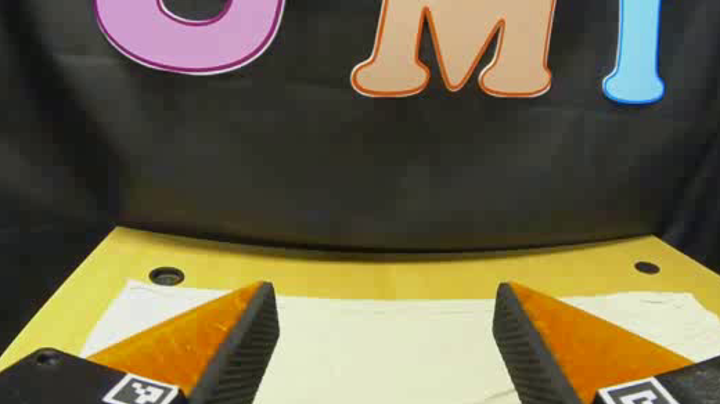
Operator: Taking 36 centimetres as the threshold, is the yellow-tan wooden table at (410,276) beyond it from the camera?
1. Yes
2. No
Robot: 1
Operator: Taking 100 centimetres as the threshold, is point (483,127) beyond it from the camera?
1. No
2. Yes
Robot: 1
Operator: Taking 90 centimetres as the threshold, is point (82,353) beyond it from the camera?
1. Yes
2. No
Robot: 2
